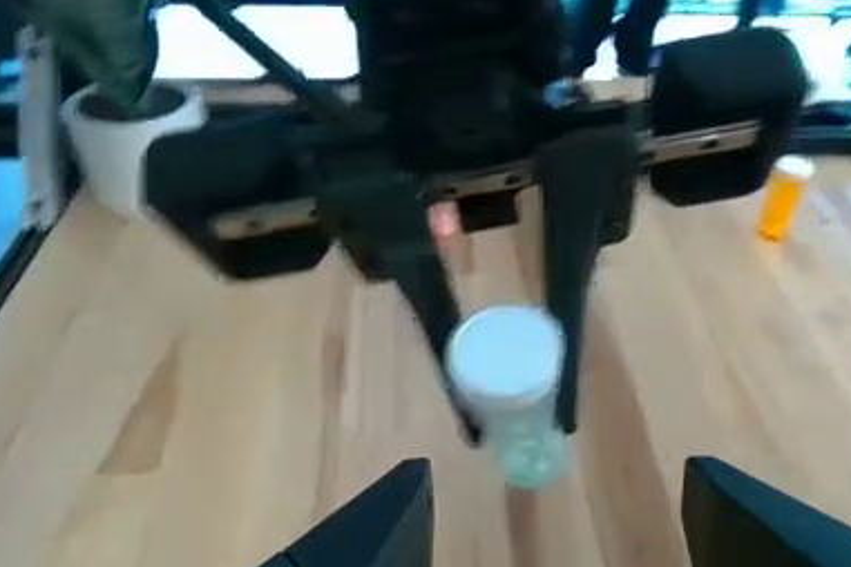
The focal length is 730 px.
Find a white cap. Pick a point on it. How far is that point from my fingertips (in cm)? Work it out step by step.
Where the fingertips would meet: pixel (572, 484), depth ≈ 10.9 cm
White cap: pixel (510, 342), depth ≈ 17.9 cm
Forward = object depth − fingertip depth = 17.9 − 10.9 = 7.0 cm
Right of the fingertips ≈ -0.9 cm
Down from the fingertips ≈ -2.3 cm
Total distance = √(forward² + right² + down²) = √(7.0² + (-0.9)² + (-2.3)²) = 7.4 cm
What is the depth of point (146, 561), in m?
0.337
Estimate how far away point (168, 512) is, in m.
0.358
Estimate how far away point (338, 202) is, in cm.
19.8
